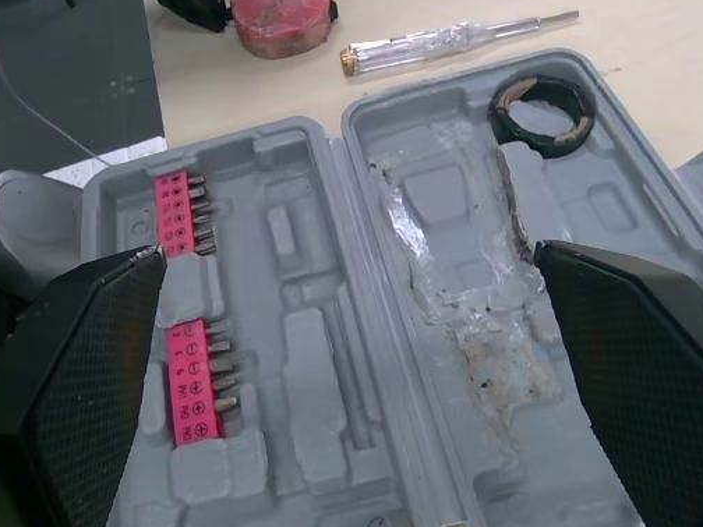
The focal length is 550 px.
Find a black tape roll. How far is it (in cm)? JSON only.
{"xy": [561, 94], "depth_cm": 25.7}
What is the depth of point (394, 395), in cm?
19.4
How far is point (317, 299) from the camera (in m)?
0.230
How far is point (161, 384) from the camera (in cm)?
21.1
